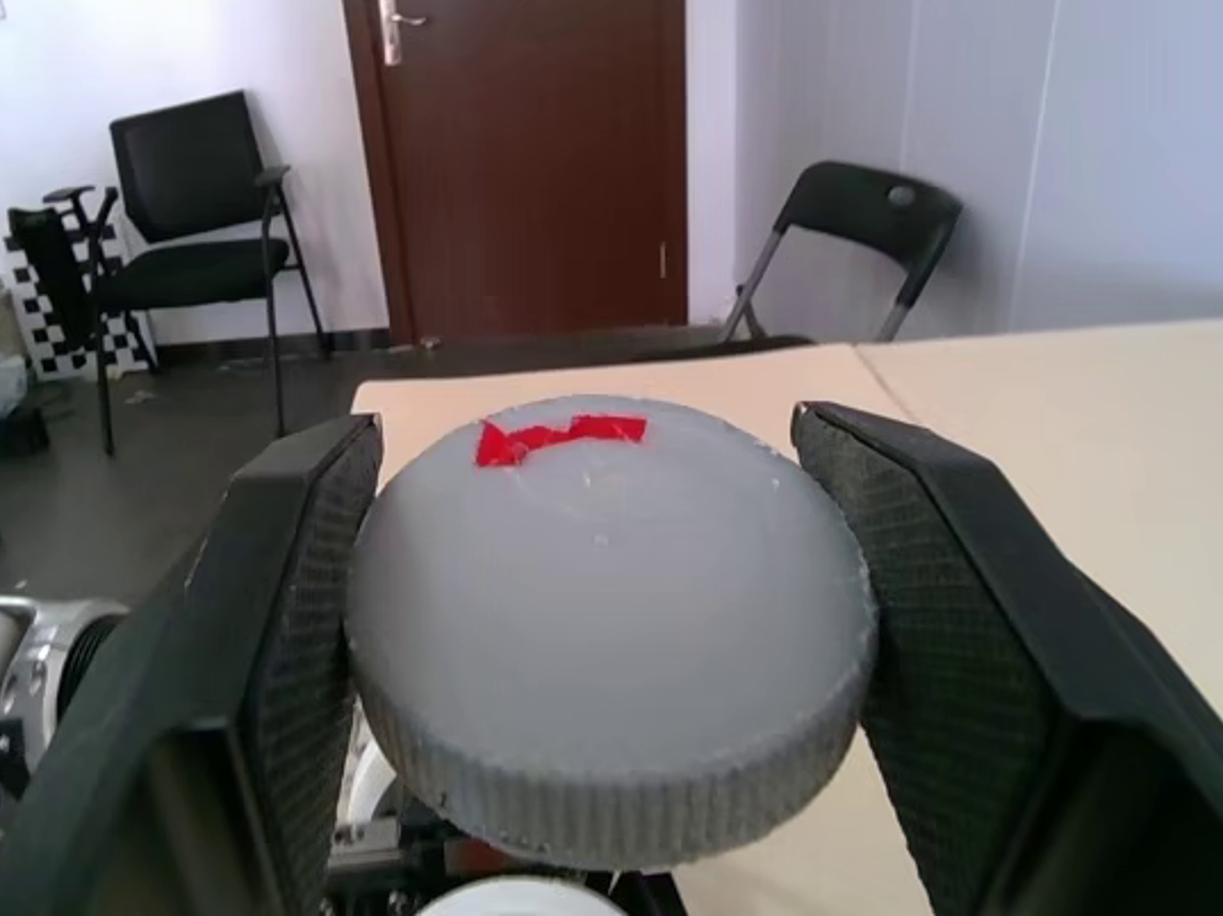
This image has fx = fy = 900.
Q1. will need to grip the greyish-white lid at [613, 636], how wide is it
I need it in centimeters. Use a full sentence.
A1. The greyish-white lid at [613, 636] measures 4.6 cm across.

